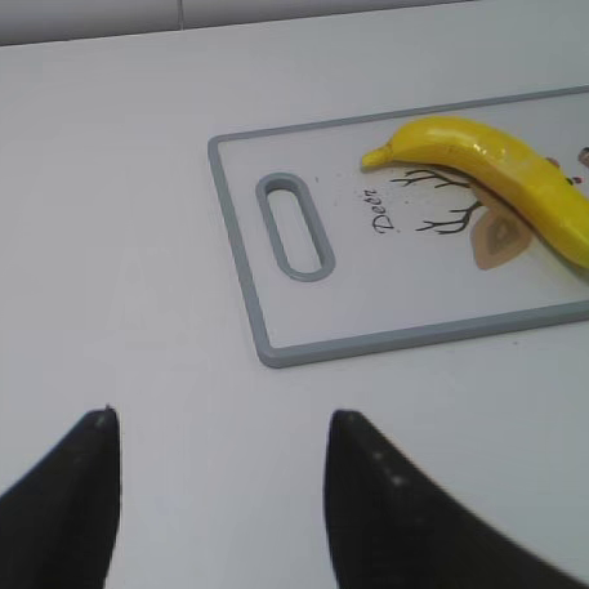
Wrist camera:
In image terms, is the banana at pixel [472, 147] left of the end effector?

no

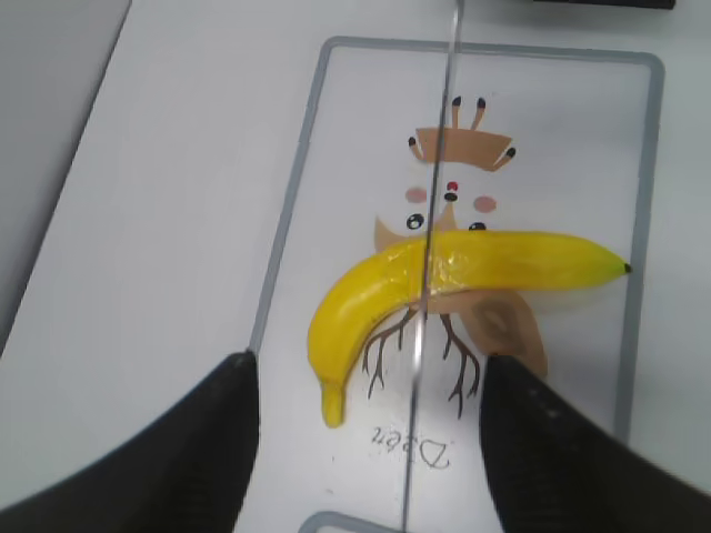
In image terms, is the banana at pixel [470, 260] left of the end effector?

no

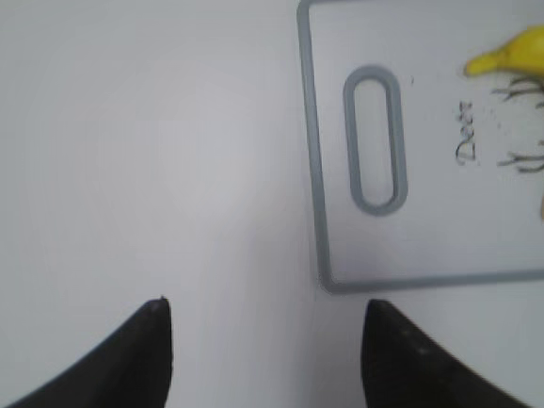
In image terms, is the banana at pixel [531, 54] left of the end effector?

no

